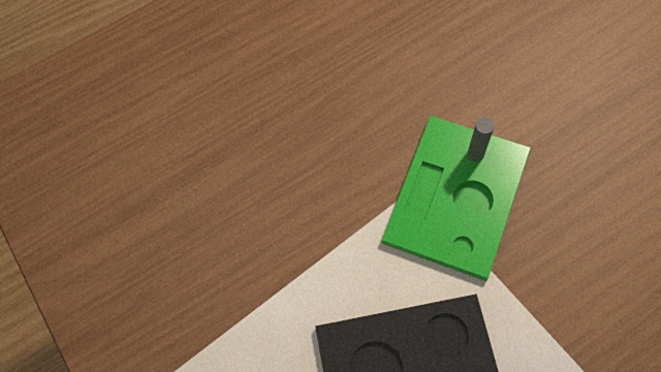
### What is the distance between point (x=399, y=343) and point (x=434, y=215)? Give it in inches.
4.4 inches

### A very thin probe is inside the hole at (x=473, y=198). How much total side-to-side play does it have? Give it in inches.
1.3 inches

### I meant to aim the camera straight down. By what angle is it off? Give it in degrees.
23°

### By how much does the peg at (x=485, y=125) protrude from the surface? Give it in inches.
2.1 inches

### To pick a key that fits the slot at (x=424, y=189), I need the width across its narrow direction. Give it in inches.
0.8 inches

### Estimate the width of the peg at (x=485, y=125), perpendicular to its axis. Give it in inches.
0.6 inches

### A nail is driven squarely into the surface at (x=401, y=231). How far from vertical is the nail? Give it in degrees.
0°

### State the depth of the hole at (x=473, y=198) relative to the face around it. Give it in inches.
0.3 inches

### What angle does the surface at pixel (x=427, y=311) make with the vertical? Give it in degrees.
89°

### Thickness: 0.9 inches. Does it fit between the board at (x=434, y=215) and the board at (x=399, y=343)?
no

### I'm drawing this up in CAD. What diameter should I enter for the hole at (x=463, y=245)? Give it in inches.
0.7 inches

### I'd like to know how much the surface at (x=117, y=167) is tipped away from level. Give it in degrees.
0°

